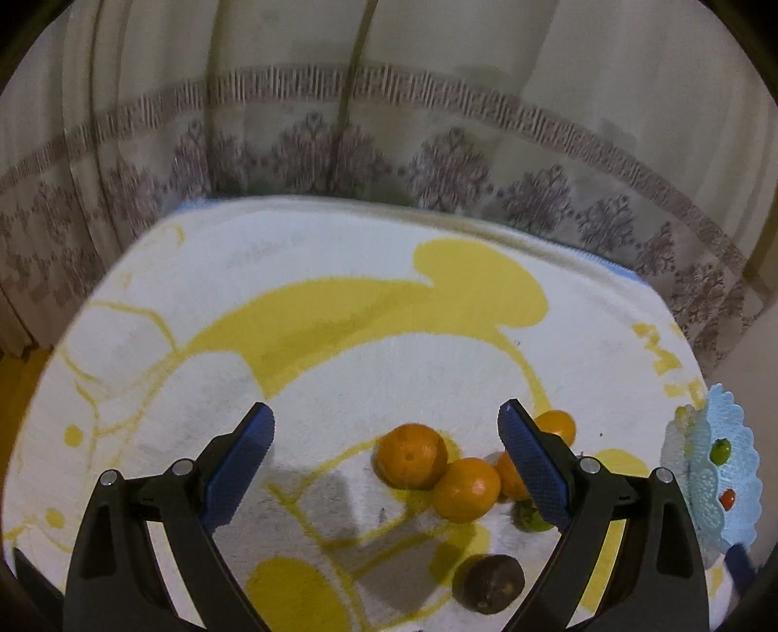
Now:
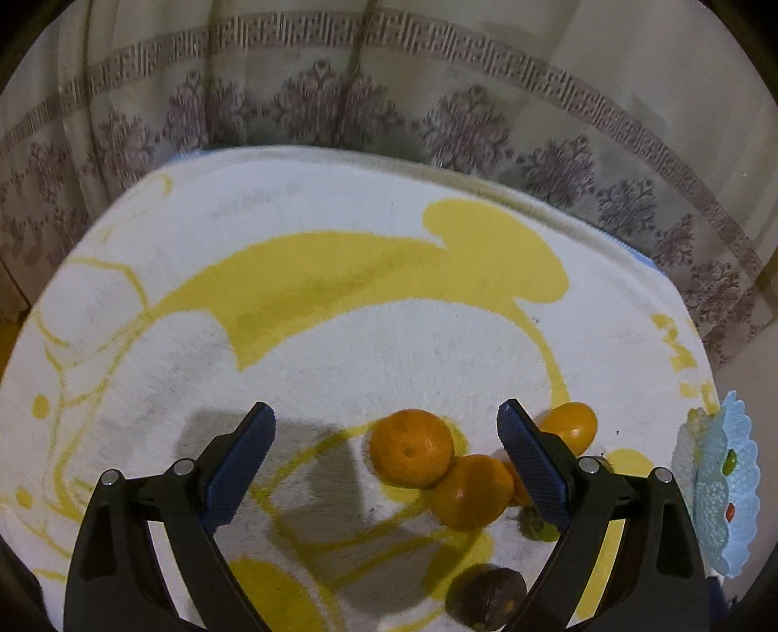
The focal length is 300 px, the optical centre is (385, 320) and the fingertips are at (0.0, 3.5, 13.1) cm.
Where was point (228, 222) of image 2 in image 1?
[242, 272]
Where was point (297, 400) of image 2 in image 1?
[315, 422]
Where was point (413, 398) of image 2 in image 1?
[412, 416]
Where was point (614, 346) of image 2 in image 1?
[595, 357]
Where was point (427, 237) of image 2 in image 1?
[417, 277]
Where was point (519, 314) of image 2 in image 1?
[501, 339]
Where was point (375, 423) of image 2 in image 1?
[381, 438]
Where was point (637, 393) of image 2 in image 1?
[620, 398]
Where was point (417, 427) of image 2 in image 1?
[415, 435]
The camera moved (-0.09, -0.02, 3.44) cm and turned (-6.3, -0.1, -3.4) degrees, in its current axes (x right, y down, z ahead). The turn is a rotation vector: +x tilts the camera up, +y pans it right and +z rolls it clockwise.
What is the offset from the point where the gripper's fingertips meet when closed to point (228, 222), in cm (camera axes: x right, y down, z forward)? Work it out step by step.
In image 1: (242, 272)
Lens distortion: too large to triangulate
Depth ≈ 20.3 cm
Right of the camera ≈ -12.3 cm
Down from the camera ≈ -7.6 cm
Offset = (right, down, depth) − fingertips = (-12.3, -7.6, 20.3) − (0.0, 3.5, 13.1) = (-12.3, -11.1, 7.2) cm
Between the fingers? no
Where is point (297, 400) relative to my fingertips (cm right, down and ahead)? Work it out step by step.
In image 1: (315, 422)
Lens distortion: too large to triangulate
Depth ≈ 14.7 cm
Right of the camera ≈ -4.6 cm
Down from the camera ≈ 4.2 cm
Offset = (right, down, depth) − fingertips = (-4.6, 4.2, 14.7) − (0.0, 3.5, 13.1) = (-4.6, 0.7, 1.6) cm
Between the fingers? maybe
